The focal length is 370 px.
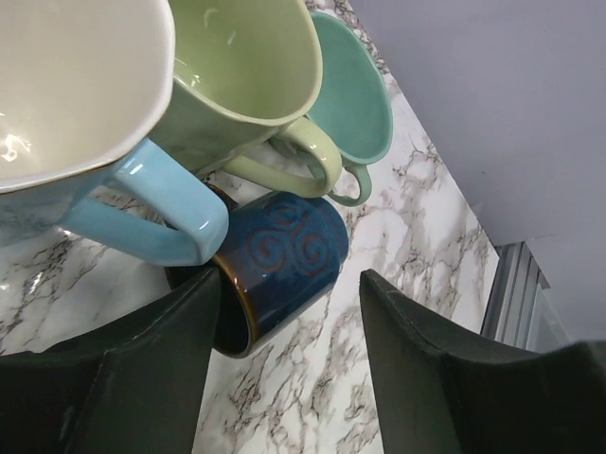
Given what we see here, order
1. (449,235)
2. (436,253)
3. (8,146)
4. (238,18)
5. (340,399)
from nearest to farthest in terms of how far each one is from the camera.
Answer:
1. (8,146)
2. (238,18)
3. (340,399)
4. (436,253)
5. (449,235)

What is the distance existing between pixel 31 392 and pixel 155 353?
3.6 centimetres

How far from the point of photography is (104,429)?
66 millimetres

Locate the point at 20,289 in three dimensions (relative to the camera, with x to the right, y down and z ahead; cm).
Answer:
(-11.8, 2.4, 15.1)

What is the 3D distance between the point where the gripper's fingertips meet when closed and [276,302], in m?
0.01

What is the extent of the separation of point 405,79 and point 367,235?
0.23m

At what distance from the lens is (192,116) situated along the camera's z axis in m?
0.13

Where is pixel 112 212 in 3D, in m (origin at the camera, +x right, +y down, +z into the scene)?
(-0.072, -0.007, 0.137)

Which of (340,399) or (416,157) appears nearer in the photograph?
(340,399)

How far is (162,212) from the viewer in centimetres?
9.5

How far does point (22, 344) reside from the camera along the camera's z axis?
0.486 ft

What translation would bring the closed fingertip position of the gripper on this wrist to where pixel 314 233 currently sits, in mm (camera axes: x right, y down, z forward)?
(11, -18, 28)

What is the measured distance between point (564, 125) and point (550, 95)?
0.04 metres

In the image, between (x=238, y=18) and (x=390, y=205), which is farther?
(x=390, y=205)

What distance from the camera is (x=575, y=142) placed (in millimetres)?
390

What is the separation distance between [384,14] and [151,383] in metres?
0.42

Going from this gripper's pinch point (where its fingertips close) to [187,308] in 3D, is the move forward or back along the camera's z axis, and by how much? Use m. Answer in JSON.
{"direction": "back", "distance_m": 0.042}

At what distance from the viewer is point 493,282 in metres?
0.45

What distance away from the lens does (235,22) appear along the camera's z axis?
175 millimetres

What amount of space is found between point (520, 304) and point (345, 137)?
1.216ft

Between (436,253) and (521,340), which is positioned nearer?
(436,253)

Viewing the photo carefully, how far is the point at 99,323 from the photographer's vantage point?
167 mm

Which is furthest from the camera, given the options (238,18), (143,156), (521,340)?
(521,340)

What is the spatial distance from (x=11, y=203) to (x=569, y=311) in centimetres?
65.9

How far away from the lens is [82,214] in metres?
0.14

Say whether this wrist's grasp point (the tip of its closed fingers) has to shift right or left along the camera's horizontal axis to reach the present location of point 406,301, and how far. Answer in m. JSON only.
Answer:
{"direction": "right", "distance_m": 0.035}

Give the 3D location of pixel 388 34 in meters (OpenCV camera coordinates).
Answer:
(0.091, -0.215, 0.401)
